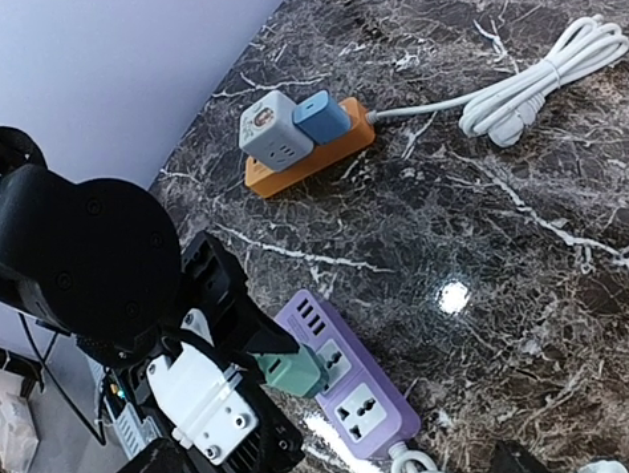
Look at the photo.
Input: Which way, up or down in the image, would the orange power strip at 266,182 have to slide to end up at the purple power strip at 361,400?
Output: down
Input: Which way along the image's horizontal axis does the orange power strip at 266,182 need to go to meet the purple power strip at 361,400? Reply with left or right.
Output: right
Input: Measured from the camera, is the purple power strip at 361,400 farther or closer than the orange power strip at 266,182?
Output: closer
